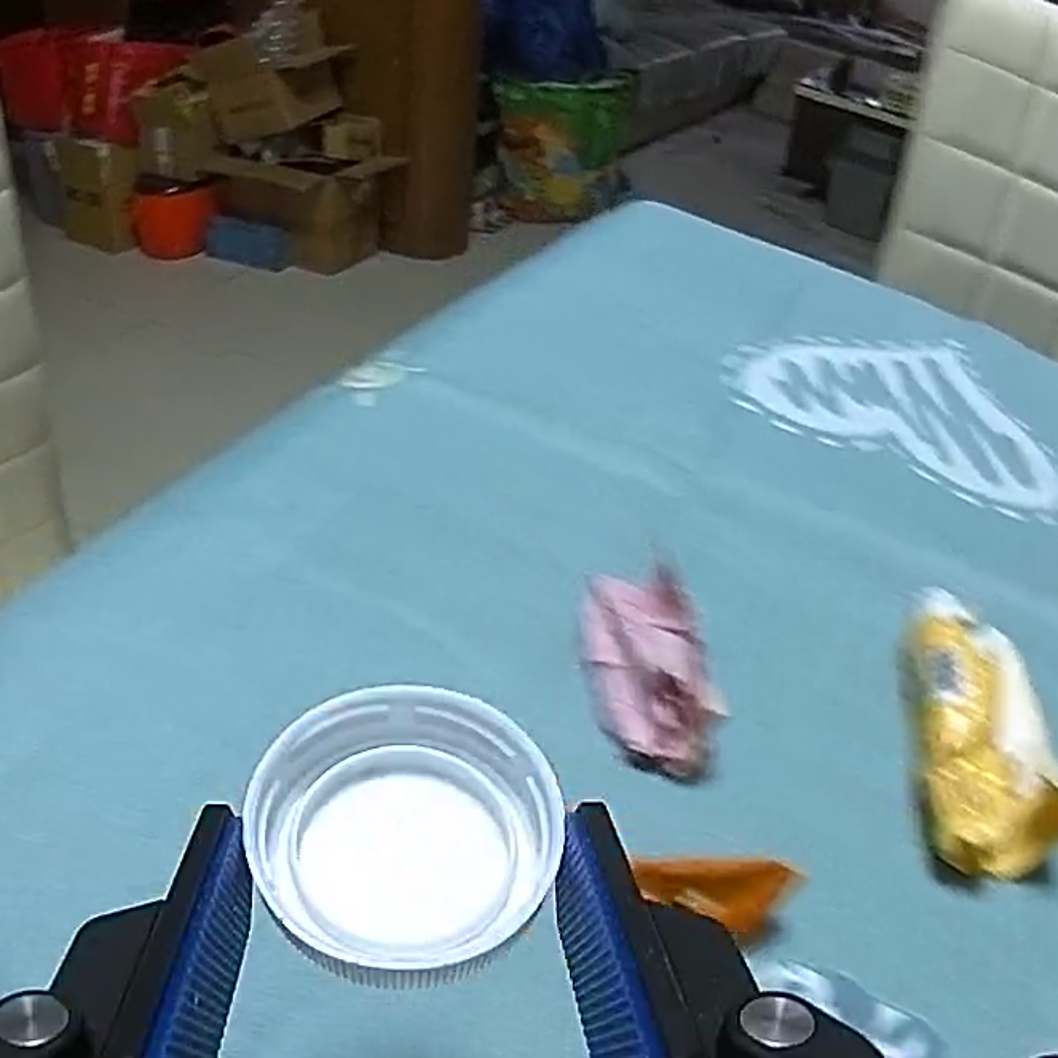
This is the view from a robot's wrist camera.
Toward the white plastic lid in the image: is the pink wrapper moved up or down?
Down.
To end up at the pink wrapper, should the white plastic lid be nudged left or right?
Right.
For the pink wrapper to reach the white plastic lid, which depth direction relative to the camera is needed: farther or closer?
Closer.
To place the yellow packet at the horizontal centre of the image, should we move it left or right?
Left.
